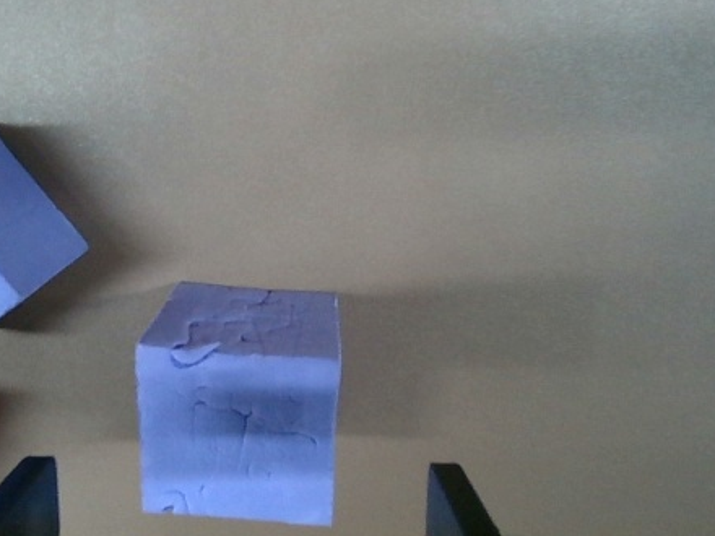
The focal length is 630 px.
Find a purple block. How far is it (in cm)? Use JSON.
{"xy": [238, 402], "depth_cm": 19.1}
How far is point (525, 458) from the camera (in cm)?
25.4
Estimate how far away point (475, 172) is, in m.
0.223
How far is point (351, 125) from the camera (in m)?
0.222
